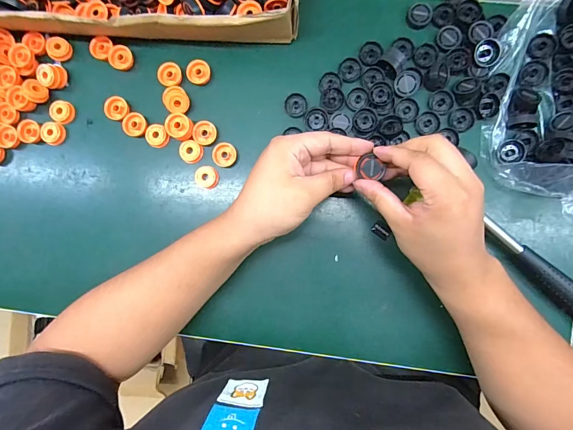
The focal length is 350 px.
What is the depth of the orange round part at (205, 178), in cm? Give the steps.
Edges: (194, 177), (219, 177)
Physical size ≈ 2.7 cm
Size in pixels = 219 − 194 = 25 px
Depth = focal length × physical size / size in pixels = 350 × 2.7 / 25 = 37.8 cm
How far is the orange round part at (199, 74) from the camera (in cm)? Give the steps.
Edges: (198, 59), (198, 85)
Physical size ≈ 3.0 cm
Size in pixels = 85 − 59 = 26 px
Depth = focal length × physical size / size in pixels = 350 × 3.0 / 26 = 40.4 cm
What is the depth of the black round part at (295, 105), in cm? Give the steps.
Edges: (296, 93), (296, 118)
Physical size ≈ 2.8 cm
Size in pixels = 118 − 93 = 25 px
Depth = focal length × physical size / size in pixels = 350 × 2.8 / 25 = 39.2 cm
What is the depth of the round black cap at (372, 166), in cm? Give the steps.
Edges: (355, 166), (386, 166)
Physical size ≈ 2.8 cm
Size in pixels = 386 − 355 = 31 px
Depth = focal length × physical size / size in pixels = 350 × 2.8 / 31 = 31.6 cm
